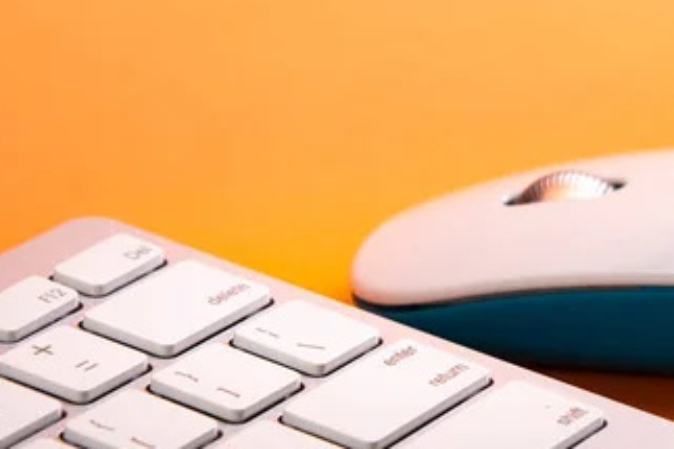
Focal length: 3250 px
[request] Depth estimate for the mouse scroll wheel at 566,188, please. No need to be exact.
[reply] 46 centimetres
